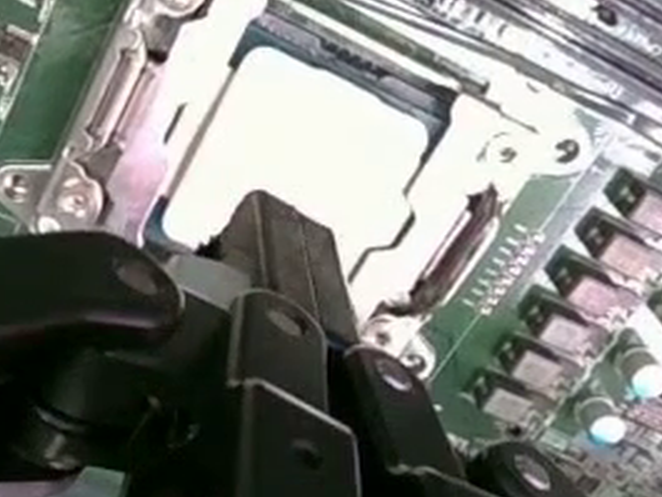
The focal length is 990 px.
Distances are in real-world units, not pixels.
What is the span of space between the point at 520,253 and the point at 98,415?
127mm

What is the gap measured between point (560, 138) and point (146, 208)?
3.26 inches

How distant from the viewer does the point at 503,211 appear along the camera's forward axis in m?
0.206

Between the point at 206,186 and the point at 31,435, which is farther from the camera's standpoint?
the point at 206,186

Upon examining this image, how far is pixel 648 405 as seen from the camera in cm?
23.7

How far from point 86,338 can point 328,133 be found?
0.094m

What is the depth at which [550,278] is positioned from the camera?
21.9 cm

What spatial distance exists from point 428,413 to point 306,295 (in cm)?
2.6

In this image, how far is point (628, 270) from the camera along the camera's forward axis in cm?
21.3

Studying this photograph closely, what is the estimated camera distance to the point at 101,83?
18.4 centimetres

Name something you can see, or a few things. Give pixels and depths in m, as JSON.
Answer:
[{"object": "cpu", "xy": [281, 128], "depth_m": 0.189}]

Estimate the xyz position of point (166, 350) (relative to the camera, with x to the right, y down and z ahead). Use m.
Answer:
(-0.019, 0.012, 0.112)

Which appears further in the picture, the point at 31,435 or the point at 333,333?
the point at 333,333

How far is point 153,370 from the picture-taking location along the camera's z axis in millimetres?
109

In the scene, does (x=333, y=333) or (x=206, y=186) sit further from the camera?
(x=206, y=186)

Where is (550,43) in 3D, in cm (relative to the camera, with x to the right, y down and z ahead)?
(4.0, -3.8, 19.4)

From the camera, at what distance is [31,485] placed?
0.107 metres

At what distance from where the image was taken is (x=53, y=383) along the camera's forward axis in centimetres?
10.5
